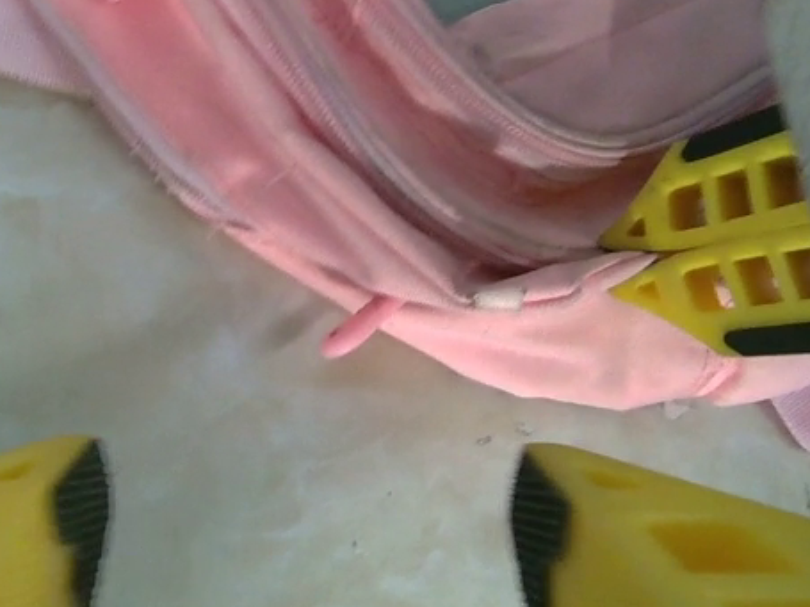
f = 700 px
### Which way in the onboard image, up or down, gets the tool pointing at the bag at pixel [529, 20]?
up

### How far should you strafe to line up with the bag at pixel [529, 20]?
right by 6.2 cm

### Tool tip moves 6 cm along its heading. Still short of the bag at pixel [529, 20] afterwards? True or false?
true

